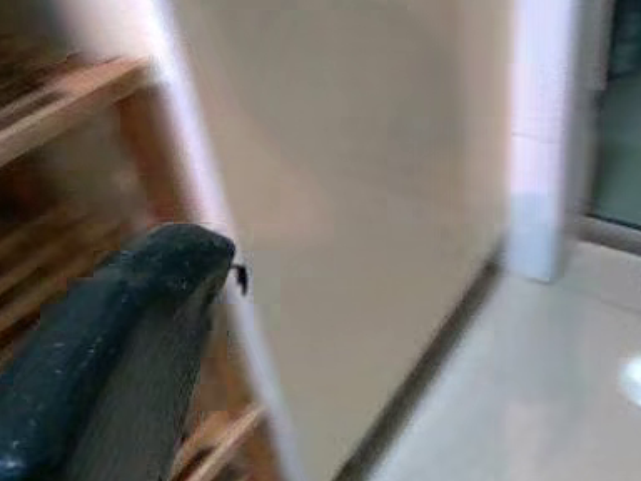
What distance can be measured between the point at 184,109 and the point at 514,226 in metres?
0.685

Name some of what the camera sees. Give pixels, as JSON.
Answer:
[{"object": "white counter", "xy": [339, 97]}]

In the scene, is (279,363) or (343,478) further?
(343,478)

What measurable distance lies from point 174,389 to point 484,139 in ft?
2.631

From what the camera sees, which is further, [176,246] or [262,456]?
[262,456]

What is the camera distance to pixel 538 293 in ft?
3.365

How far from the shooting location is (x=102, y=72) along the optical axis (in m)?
0.405

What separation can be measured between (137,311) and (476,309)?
98.7cm

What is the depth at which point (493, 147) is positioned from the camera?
2.849ft

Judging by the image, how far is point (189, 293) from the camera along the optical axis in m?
0.089

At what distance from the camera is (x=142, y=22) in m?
0.391

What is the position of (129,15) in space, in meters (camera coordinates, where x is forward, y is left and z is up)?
(0.391, 0.110, 0.130)

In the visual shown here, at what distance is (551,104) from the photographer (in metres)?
0.846

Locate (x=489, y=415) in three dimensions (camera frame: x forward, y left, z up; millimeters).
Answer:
(880, -222, -227)

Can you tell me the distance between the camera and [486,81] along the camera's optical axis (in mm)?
795

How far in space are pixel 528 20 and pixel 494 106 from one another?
11.3 centimetres

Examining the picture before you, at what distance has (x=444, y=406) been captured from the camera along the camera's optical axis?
2.957 ft

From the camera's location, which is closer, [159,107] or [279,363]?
[159,107]
